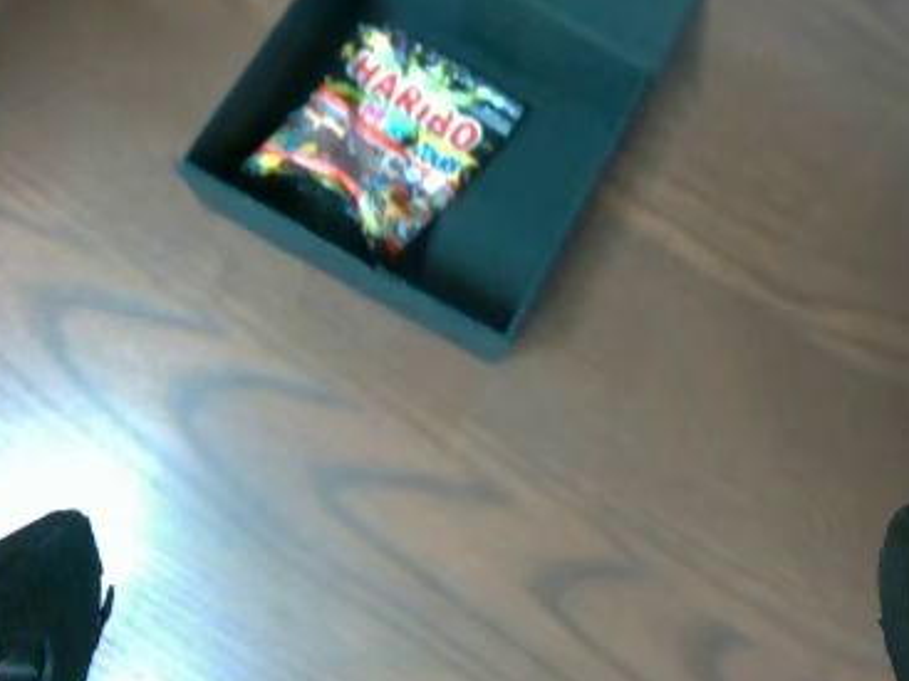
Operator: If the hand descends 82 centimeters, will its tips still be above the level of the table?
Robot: Nope.
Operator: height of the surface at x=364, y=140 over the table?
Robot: 1.8 centimeters.
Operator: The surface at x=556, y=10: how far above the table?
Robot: 7.5 centimeters.
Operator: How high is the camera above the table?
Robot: 48.0 centimeters.
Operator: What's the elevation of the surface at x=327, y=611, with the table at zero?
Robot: 0.0 centimeters.
